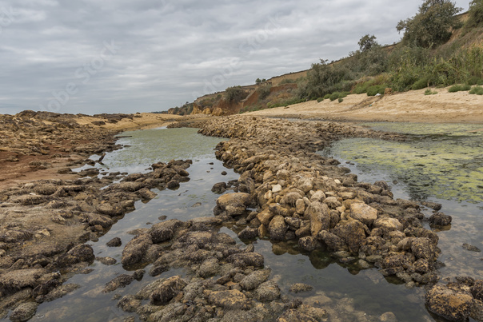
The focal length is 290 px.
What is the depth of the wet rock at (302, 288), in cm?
377.1
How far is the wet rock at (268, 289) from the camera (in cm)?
362.7
